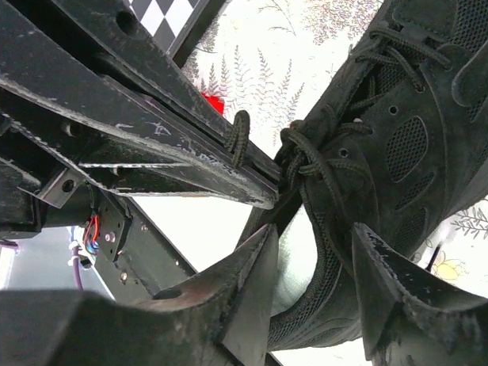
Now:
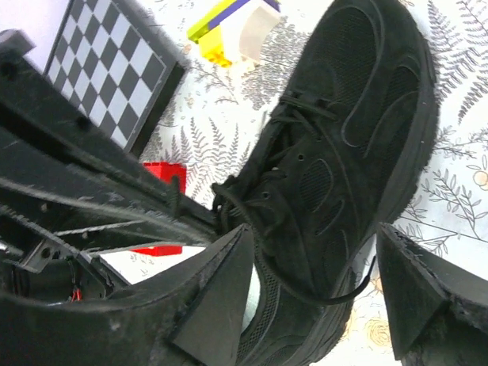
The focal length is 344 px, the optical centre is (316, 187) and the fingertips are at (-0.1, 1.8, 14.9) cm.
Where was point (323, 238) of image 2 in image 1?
[402, 214]
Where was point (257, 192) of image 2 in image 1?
[334, 147]
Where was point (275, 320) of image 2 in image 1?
[329, 302]
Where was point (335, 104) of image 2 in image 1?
[450, 47]
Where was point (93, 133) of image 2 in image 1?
[138, 37]
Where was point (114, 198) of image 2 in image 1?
[159, 131]
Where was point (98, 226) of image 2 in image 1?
[134, 164]
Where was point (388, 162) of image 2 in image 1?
out of view
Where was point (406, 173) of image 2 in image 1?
out of view
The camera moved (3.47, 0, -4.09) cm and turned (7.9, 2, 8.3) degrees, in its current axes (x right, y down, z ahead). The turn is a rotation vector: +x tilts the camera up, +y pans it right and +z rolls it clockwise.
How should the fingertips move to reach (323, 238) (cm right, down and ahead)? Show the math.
In image 1: (402, 214)
Lens distortion: small
With the camera's turn undone = (402, 214) rotated by (-7.9, -2, -8.3) degrees = (397, 250)
Shift in x = 397 - 323 = 74 px
Pixels from centre = 397 - 316 = 81 px
Depth = (focal length * move right - pixels from centre * move ahead) / shift = (344 * 3.47 - 81 * (-4.09)) / 74 = (1193.68 - (-331.29)) / 74 = 1524.97 / 74 = 20.6 cm
Right of the camera = (x - centre x) * depth / focal length = (323 - 316) * 20.6 / 344 = 0.4 cm
Down from the camera = (y - centre y) * depth / focal length = (238 - 187) * 20.6 / 344 = 3.1 cm
Offset = (right, down, depth) - fingertips = (0.4, 3.1, 20.6) - (-0.1, 1.8, 14.9) = (0.5, 1.3, 5.7) cm
Between the fingers? no
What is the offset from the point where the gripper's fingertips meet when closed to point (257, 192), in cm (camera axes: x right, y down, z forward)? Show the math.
In image 1: (334, 147)
Lens distortion: small
With the camera's turn undone = (334, 147) rotated by (-7.9, -2, -8.3) degrees = (319, 193)
Shift in x = 319 - 257 = 62 px
Pixels from centre = 319 - 316 = 3 px
Depth = (focal length * move right - pixels from centre * move ahead) / shift = (344 * 3.47 - 3 * (-4.09)) / 62 = (1193.68 - (-12.27)) / 62 = 1205.95 / 62 = 19.5 cm
Right of the camera = (x - centre x) * depth / focal length = (257 - 316) * 19.5 / 344 = -3.3 cm
Down from the camera = (y - centre y) * depth / focal length = (192 - 187) * 19.5 / 344 = 0.3 cm
Offset = (right, down, depth) - fingertips = (-3.3, 0.3, 19.5) - (-0.1, 1.8, 14.9) = (-3.2, -1.5, 4.6) cm
Between the fingers? no
